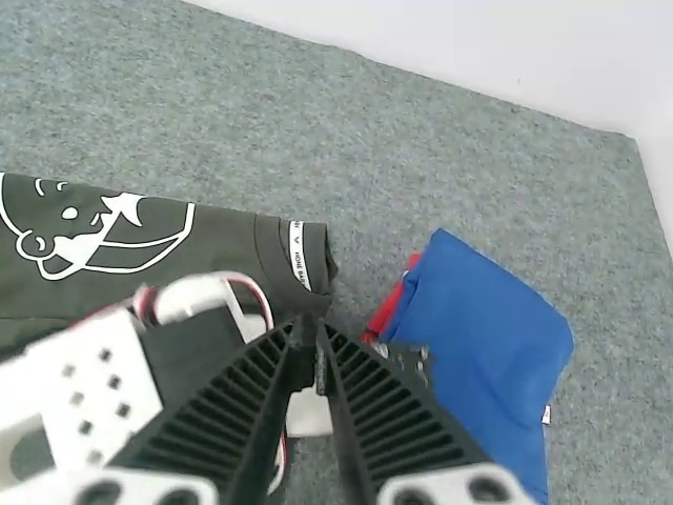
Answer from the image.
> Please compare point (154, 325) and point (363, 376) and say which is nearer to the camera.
point (363, 376)
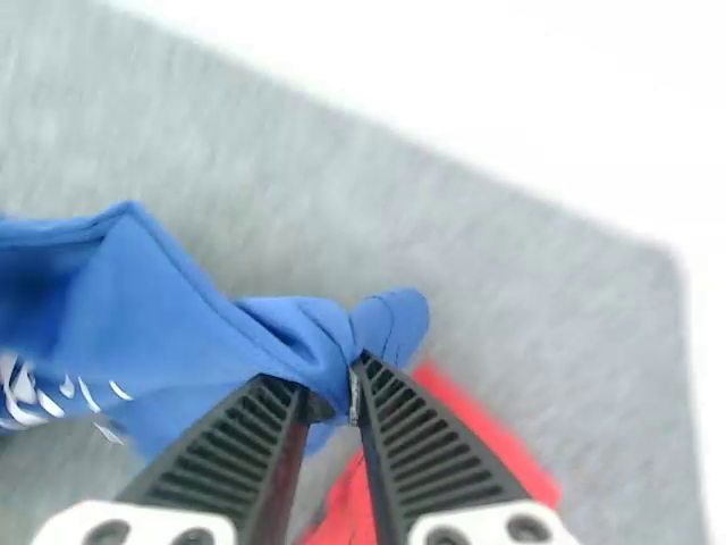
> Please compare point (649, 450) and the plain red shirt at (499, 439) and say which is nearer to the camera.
the plain red shirt at (499, 439)
